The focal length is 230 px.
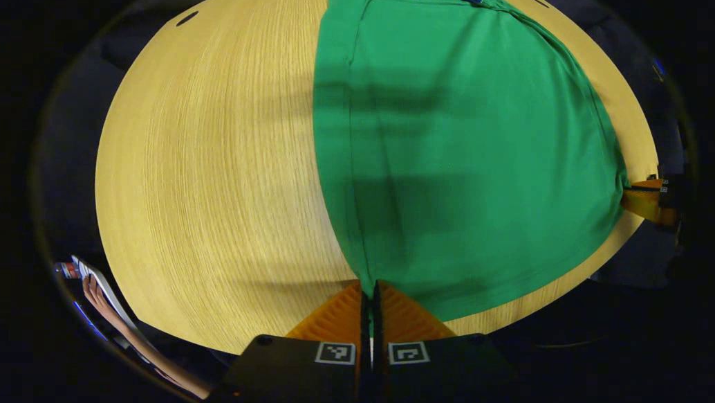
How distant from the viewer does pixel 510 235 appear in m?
0.161

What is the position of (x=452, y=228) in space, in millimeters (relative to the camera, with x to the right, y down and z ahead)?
(73, 24, 159)

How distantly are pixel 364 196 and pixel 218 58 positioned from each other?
24.0 centimetres

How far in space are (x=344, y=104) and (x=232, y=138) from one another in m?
0.099

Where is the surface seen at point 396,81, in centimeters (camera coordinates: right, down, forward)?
(3.0, -11.1, 15.4)

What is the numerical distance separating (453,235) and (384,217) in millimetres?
58

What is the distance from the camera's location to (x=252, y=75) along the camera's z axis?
6.14 inches

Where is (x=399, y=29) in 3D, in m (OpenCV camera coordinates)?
(0.036, -0.189, 0.149)

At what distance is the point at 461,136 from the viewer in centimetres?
15.6

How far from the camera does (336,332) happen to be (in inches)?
3.51

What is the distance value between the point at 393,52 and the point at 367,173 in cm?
12.8

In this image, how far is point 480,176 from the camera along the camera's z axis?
0.158 metres

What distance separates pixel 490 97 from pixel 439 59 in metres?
0.063

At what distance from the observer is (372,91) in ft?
0.508

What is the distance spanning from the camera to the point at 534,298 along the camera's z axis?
16.8 cm

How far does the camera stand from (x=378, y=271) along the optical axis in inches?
6.41

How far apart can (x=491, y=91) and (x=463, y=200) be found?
0.125 meters

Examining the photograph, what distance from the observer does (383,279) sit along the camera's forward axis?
6.41 inches
